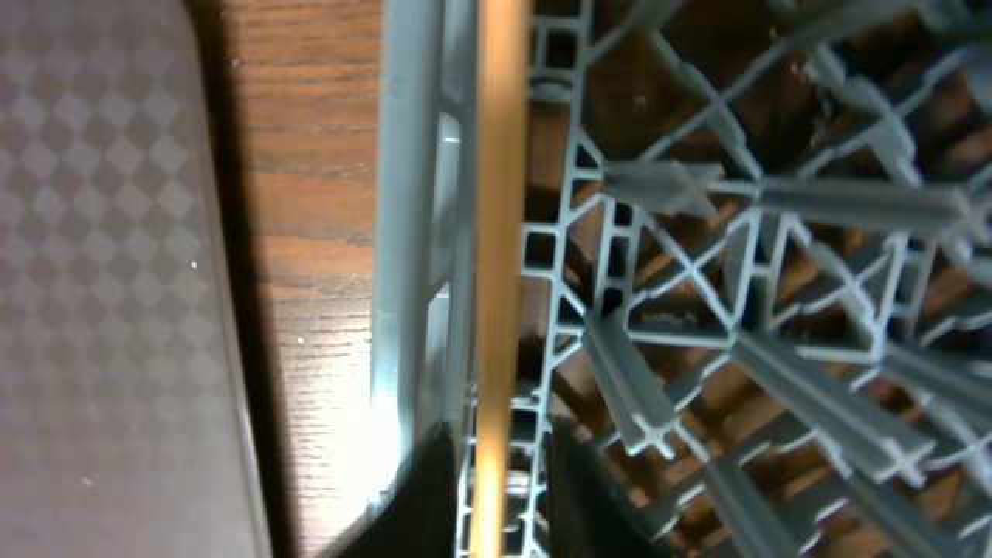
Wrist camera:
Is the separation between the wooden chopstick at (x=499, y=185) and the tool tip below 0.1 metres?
Yes
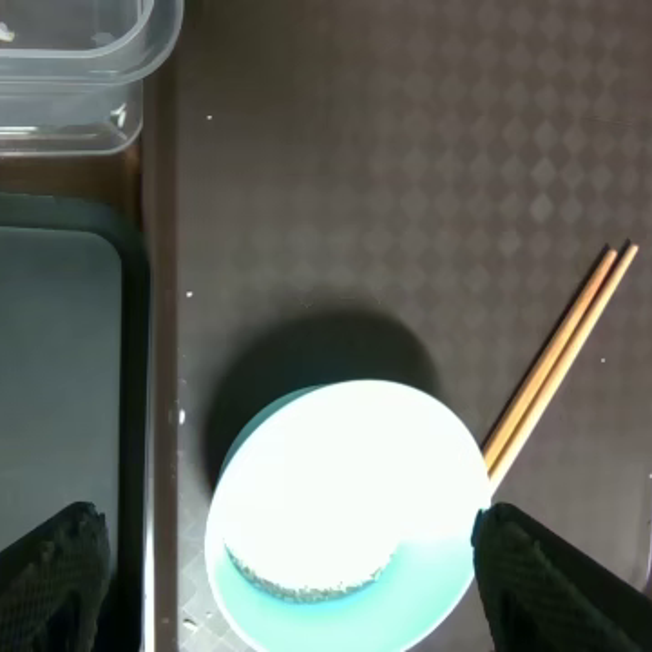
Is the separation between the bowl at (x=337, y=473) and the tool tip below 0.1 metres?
No
